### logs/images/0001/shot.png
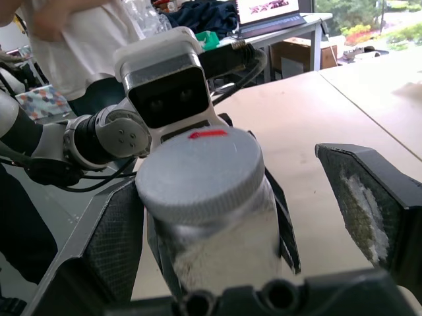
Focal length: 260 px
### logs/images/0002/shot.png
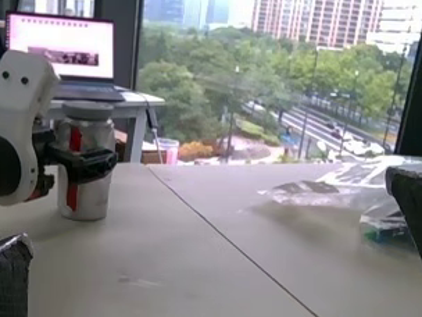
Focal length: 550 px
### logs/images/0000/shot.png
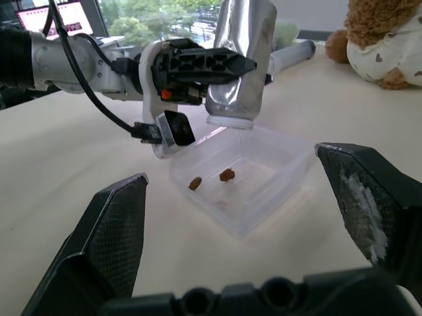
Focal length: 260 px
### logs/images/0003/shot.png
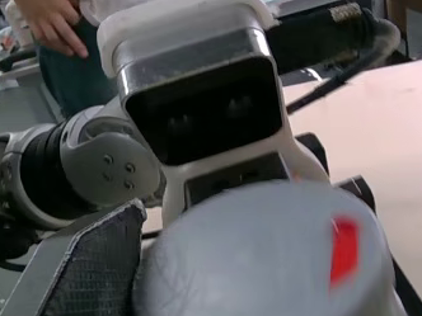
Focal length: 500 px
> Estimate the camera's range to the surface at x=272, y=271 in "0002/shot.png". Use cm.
It's roughly 47.4cm from the lens.
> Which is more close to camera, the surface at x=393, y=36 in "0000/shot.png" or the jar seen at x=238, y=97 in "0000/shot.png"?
The jar seen at x=238, y=97 in "0000/shot.png" is the nearer one.
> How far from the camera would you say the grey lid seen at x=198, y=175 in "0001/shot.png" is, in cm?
It's 8.8cm away.
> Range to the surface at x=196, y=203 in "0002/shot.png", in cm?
Somewhere near 62.4cm.
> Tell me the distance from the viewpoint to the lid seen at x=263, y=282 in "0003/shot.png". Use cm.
It's about 8.4cm away.
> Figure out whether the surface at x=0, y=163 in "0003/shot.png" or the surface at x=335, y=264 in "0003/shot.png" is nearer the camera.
The surface at x=335, y=264 in "0003/shot.png" is nearer.
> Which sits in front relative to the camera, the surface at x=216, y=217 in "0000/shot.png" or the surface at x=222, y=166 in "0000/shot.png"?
The surface at x=216, y=217 in "0000/shot.png" is closest.
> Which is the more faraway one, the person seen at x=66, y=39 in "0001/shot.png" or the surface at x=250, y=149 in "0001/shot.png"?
The person seen at x=66, y=39 in "0001/shot.png", it's more distant.
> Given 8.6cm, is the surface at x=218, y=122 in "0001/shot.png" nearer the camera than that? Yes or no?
no
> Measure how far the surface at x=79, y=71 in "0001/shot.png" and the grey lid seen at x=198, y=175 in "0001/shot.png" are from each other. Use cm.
Roughly 93.0cm in a straight line.
